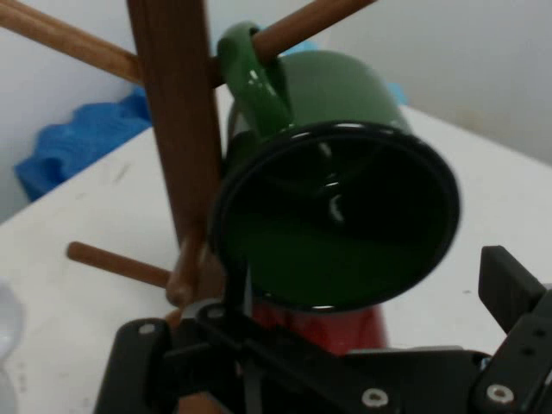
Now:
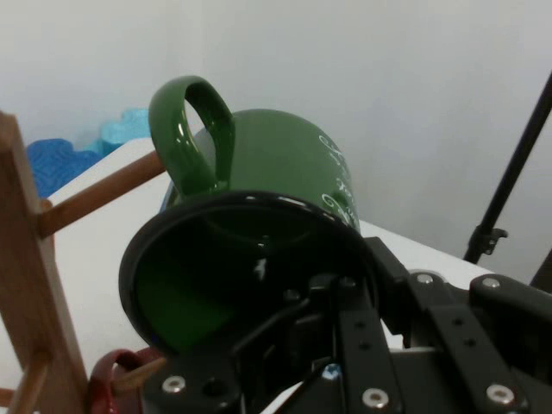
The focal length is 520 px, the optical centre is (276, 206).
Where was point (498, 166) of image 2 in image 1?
out of view
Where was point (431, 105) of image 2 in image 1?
out of view
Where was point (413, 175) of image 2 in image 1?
out of view
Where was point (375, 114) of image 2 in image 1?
[533, 43]
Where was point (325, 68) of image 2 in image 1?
out of view
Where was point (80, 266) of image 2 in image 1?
hidden
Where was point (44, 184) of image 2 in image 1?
hidden
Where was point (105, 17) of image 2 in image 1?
out of view
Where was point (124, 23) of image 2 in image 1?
out of view
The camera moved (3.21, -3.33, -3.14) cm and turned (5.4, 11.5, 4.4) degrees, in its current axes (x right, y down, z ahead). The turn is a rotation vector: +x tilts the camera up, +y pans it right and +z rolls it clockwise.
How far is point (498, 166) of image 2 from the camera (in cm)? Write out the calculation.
Match in image 1: out of view, so can't triangulate
Depth by eye ≈ 92.1 cm
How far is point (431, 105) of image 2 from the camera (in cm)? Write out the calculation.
Match in image 1: out of view, so can't triangulate
Depth by eye ≈ 90.6 cm
